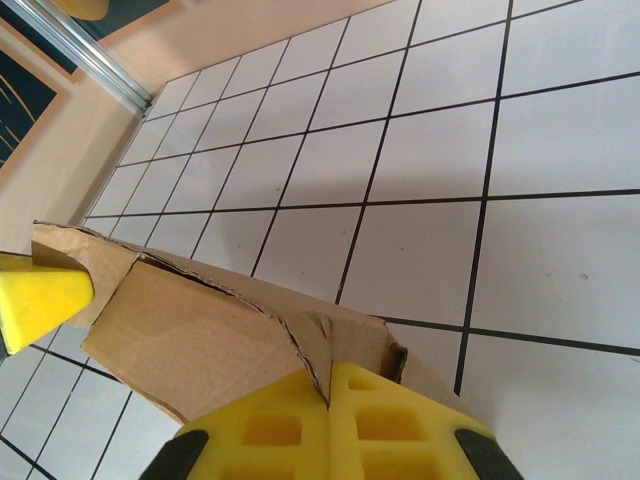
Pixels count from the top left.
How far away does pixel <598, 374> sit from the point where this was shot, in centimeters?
20.6 centimeters
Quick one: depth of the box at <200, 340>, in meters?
0.152 meters
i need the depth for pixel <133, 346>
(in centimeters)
16.8 centimeters
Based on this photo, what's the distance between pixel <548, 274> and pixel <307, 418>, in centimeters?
22.6 centimeters
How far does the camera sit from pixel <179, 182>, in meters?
0.532 meters
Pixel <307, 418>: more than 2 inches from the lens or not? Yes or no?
yes
